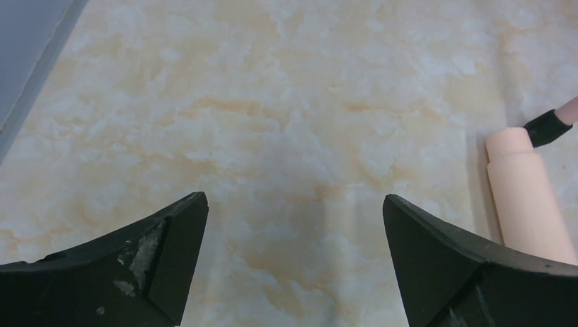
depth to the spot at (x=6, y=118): 23cm.
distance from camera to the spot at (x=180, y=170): 22cm.
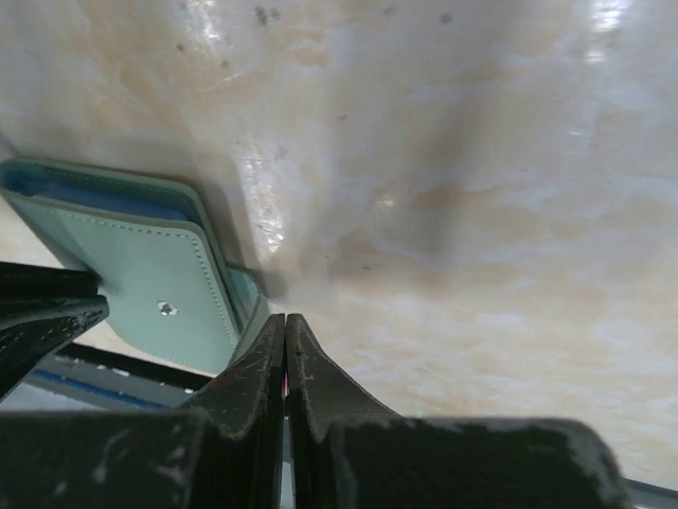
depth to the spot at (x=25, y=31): 10cm.
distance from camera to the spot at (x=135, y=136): 12cm.
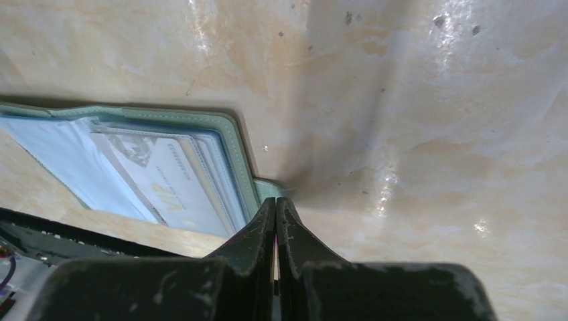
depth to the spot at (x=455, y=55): 9cm.
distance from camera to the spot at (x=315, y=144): 13cm.
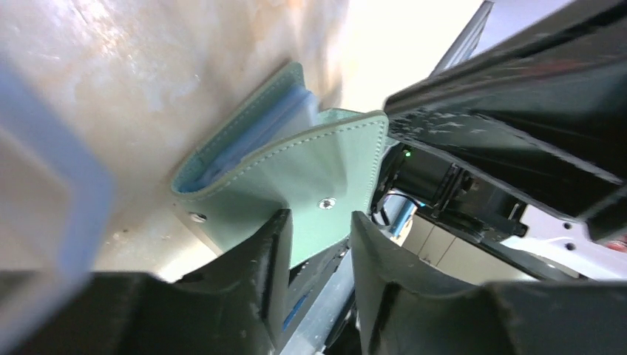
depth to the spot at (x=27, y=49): 6cm.
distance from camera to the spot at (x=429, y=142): 13cm.
